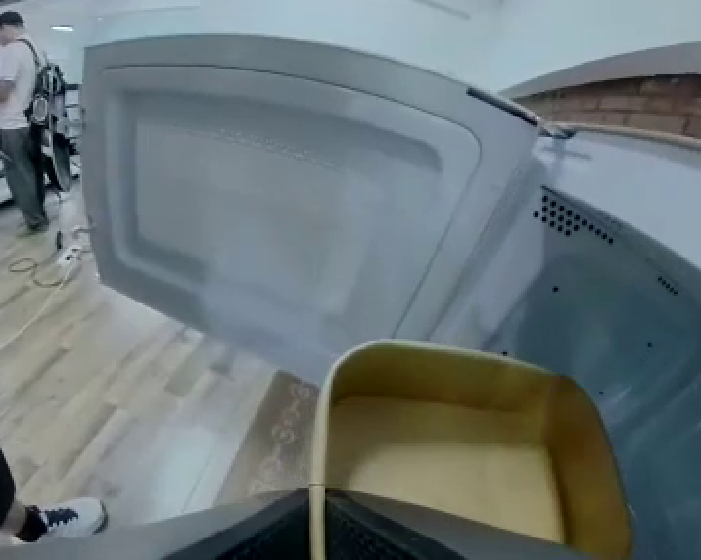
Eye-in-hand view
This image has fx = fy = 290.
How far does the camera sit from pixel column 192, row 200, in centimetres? 22.0 cm
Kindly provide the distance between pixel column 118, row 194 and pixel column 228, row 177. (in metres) 0.125 m
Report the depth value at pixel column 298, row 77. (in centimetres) 16.8 cm
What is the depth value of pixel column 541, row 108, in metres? 1.257 m
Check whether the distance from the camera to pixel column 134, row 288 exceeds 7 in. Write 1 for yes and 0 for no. 1
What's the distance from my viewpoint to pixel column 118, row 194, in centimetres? 23.0 cm
